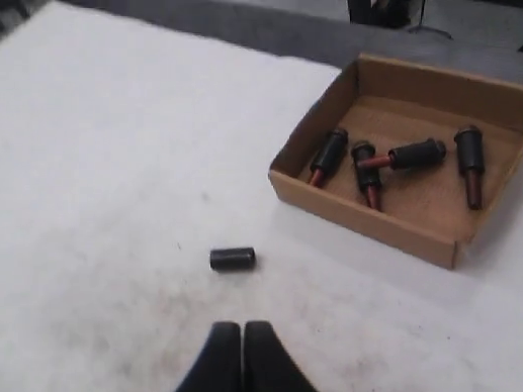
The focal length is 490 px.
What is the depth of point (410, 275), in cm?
35.8
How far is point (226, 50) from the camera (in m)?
0.574
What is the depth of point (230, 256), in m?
0.389
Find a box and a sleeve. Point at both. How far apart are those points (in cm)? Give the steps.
Box: at (373, 217), depth ~ 35.2 cm
Sleeve: at (233, 260), depth ~ 38.8 cm
Gap in the image plane ~ 10.6 cm
Depth gap = 38.8 - 35.2 = 3.6 cm
Total distance = sqrt(gap in the image plane**2 + depth gap**2) = sqrt(10.6**2 + 3.6**2) = 11.2 cm
